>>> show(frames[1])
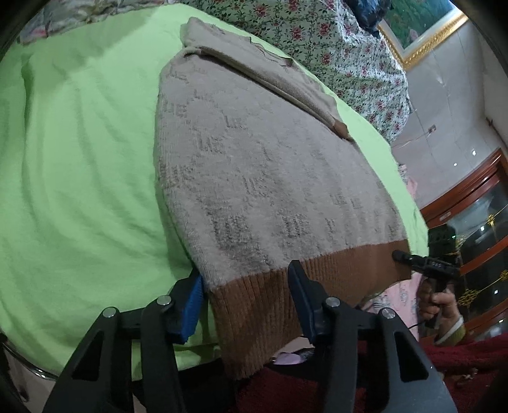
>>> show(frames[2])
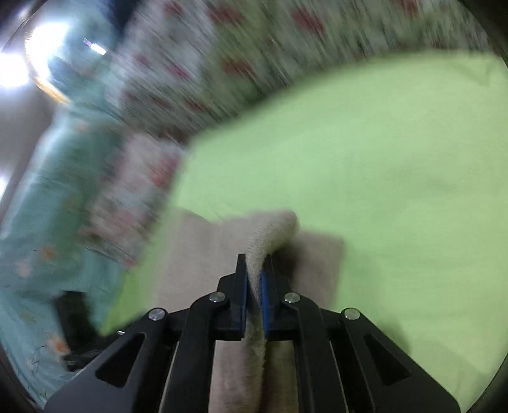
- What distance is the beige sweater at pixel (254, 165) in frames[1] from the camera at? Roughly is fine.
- 0.17 m.
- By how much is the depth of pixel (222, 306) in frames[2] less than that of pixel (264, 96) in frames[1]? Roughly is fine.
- 0.20 m.
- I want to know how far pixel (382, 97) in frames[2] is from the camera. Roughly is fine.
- 0.17 m.
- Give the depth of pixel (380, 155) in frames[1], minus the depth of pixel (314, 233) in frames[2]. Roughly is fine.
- 0.45 m.
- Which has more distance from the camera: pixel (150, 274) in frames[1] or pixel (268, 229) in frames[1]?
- Pixel (268, 229) in frames[1].
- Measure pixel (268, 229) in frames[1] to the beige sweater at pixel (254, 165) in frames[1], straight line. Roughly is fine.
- 0.06 m.
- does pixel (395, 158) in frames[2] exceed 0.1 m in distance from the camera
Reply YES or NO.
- YES.
